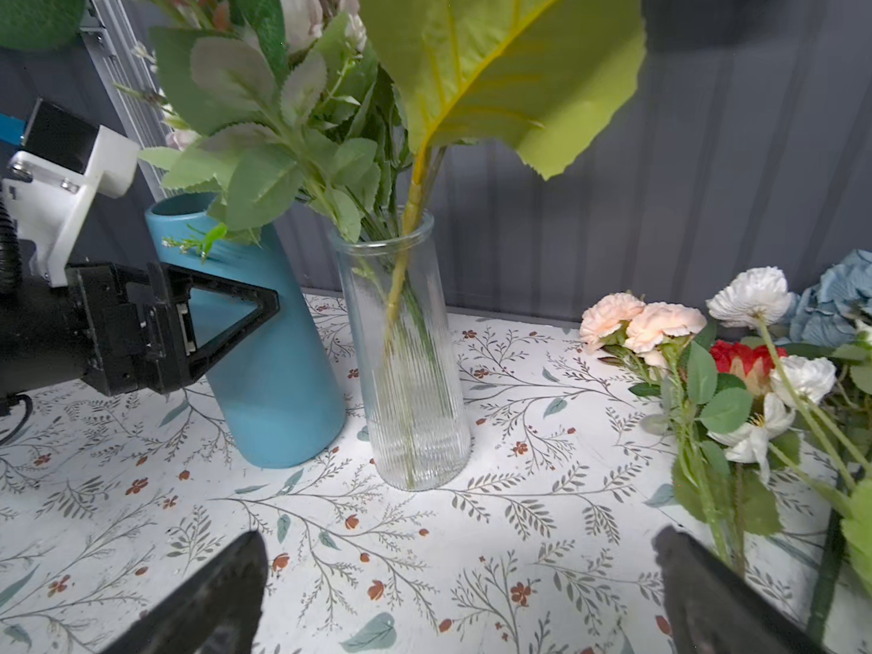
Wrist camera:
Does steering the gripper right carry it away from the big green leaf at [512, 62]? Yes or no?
no

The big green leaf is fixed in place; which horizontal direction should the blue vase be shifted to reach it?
right

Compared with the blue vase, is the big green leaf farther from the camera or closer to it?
closer

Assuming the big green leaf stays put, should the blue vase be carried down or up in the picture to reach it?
up

